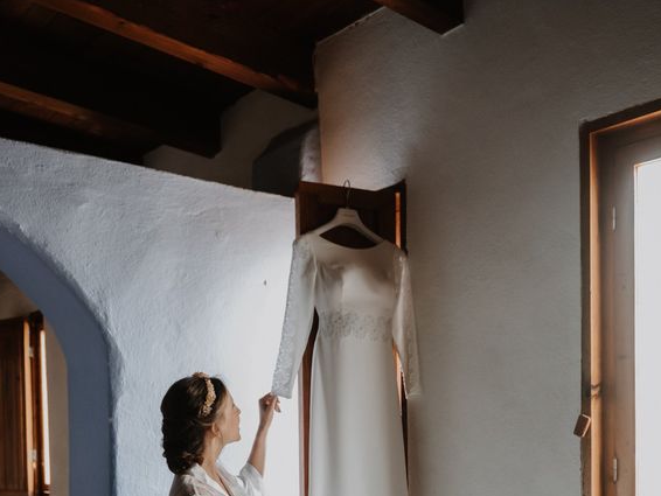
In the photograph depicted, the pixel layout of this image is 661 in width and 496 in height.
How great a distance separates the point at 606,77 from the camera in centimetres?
241

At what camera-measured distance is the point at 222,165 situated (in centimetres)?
455

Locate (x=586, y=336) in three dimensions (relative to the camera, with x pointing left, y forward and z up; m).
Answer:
(-0.83, 2.39, -0.29)

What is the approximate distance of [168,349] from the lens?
2850mm

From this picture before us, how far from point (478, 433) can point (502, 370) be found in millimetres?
270

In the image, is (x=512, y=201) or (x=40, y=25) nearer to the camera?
(x=512, y=201)

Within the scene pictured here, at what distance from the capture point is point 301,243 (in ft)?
9.12

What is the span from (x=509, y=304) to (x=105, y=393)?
1529 millimetres

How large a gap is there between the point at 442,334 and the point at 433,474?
560 mm

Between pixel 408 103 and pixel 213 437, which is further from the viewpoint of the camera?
pixel 408 103

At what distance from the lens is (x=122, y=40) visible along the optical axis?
3.75 metres

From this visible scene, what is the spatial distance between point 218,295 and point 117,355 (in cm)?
51

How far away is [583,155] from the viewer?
8.05ft

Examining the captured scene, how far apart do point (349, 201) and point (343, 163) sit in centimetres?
58

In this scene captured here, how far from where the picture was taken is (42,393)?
595cm

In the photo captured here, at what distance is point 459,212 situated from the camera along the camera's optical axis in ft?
9.43

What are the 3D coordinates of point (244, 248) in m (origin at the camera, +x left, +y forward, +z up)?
(0.37, 3.13, 0.00)

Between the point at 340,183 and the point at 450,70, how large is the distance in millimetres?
809

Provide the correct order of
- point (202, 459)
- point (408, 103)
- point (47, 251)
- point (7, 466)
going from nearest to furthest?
point (202, 459) → point (47, 251) → point (408, 103) → point (7, 466)

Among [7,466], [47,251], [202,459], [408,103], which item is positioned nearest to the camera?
[202,459]

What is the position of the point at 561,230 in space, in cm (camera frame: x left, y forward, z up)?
(-79, 251, 6)

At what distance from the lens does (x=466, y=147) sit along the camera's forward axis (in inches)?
113
